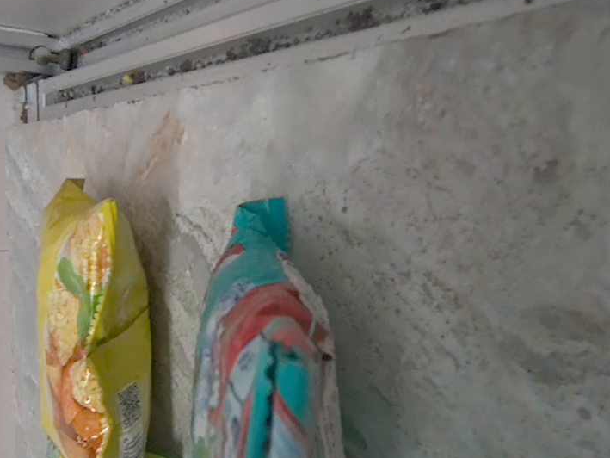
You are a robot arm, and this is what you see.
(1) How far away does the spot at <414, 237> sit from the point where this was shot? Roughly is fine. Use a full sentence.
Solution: The distance between the camera and the spot at <414, 237> comes out to 167 mm.
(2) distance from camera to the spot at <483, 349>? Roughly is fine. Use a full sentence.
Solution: Seen from the camera, the spot at <483, 349> lies at a depth of 153 mm.
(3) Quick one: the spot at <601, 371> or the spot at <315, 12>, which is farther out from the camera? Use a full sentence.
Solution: Of the pair the spot at <315, 12> and the spot at <601, 371>, the one farther out is the spot at <315, 12>.
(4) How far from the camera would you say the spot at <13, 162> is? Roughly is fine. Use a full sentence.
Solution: The z-distance from the camera to the spot at <13, 162> is 445 mm.
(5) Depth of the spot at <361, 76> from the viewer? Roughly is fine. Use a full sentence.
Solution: The photo places the spot at <361, 76> at a depth of 181 mm.
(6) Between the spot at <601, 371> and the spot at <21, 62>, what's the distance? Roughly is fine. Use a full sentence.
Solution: The vector from the spot at <601, 371> to the spot at <21, 62> has a length of 474 mm.
